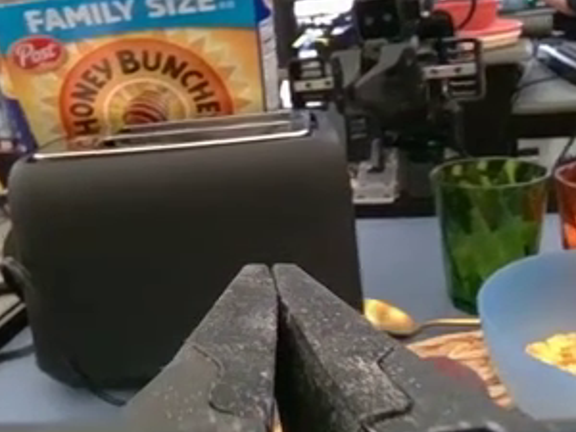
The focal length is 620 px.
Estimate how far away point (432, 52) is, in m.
0.573
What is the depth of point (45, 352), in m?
0.442
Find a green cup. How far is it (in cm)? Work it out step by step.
Location: (490, 191)
Endpoints: (442, 240), (541, 226)
Size in the image = sqrt((541 - 442)^2 + (240 - 226)^2) = 100 px
Physical size: about 7.2 cm
Depth = focal length * physical size / size in the image = 620 * 7.2 / 100 = 44.6 cm
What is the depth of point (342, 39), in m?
0.626
